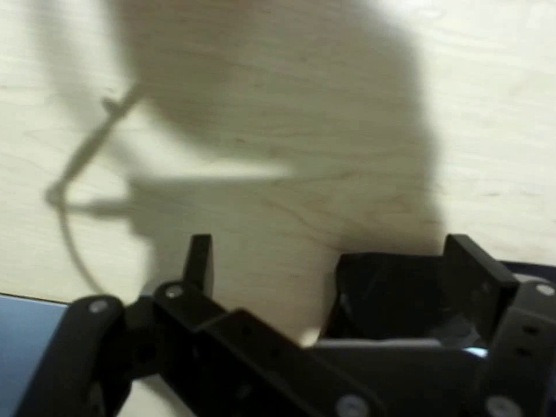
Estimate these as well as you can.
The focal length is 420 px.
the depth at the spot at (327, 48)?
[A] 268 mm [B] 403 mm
[A]
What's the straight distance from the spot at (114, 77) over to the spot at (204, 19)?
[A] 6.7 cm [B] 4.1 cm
[A]
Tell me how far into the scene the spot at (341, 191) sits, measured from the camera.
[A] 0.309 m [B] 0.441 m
[A]
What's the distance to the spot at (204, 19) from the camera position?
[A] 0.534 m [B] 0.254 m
[B]
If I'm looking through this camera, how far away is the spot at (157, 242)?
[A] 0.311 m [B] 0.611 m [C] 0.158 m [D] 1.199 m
[A]
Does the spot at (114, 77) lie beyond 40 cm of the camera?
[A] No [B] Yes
[A]
